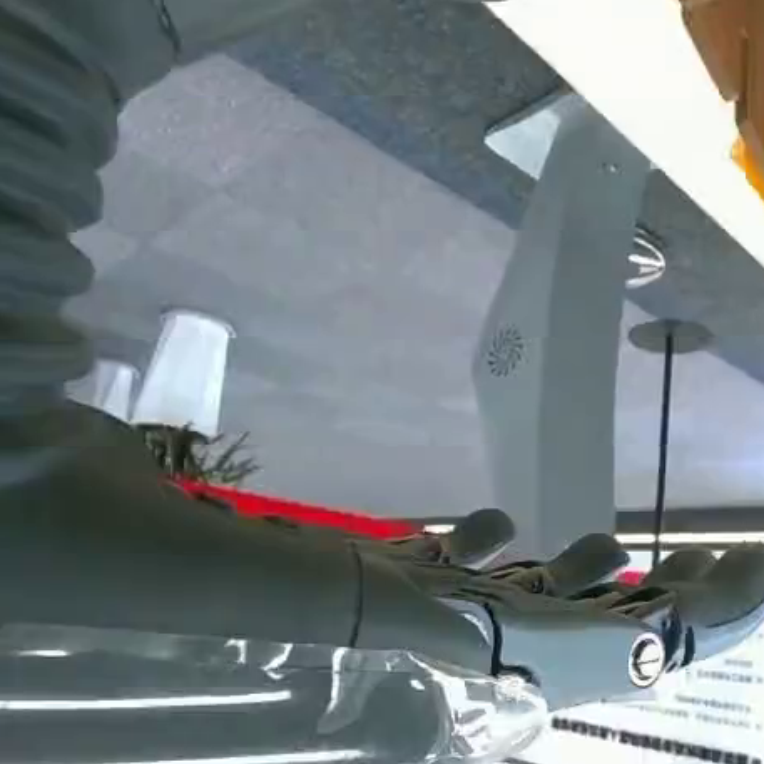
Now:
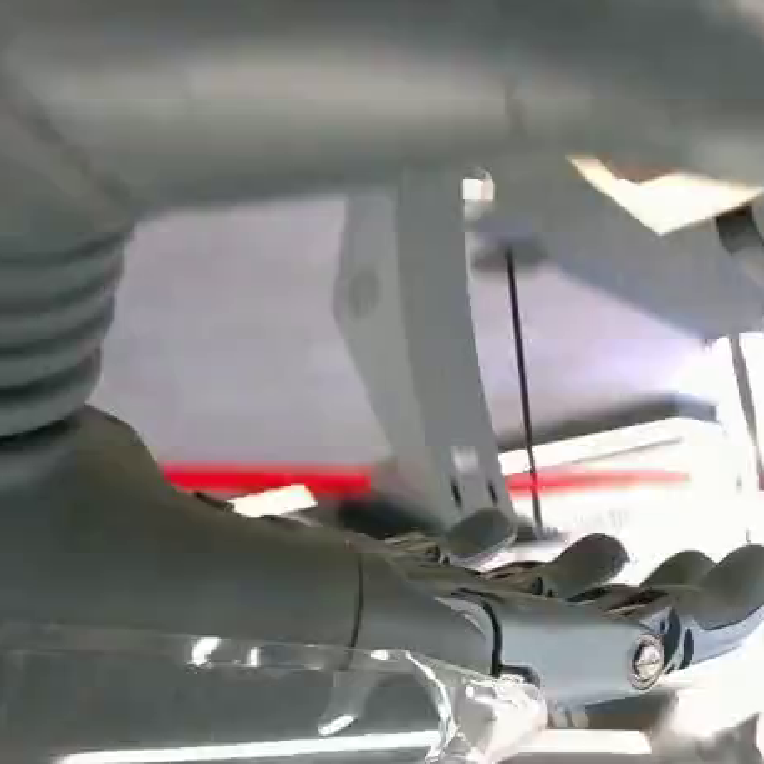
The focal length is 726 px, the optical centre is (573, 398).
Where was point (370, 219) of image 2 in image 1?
[524, 279]
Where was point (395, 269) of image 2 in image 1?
[542, 334]
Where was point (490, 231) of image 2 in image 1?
[654, 306]
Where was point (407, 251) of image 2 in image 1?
[558, 317]
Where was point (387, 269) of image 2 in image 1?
[533, 333]
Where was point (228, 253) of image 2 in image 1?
[397, 292]
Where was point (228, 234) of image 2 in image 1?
[399, 274]
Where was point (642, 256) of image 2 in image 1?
out of view
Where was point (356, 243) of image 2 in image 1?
[509, 301]
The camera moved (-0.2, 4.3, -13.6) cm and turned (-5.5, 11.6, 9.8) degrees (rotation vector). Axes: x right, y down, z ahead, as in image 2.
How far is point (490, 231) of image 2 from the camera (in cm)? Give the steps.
In image 1: (654, 306)
Lens distortion: small
With the camera's turn undone = (654, 306) rotated by (5.5, -11.6, -9.8) degrees = (484, 234)
Disparity in x = 484 − 490 = -6 px, too small to triangulate
Depth by eye ≈ 240.3 cm
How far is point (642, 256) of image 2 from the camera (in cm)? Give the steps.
In image 1: out of view, so can't triangulate
Depth by eye ≈ 276.2 cm
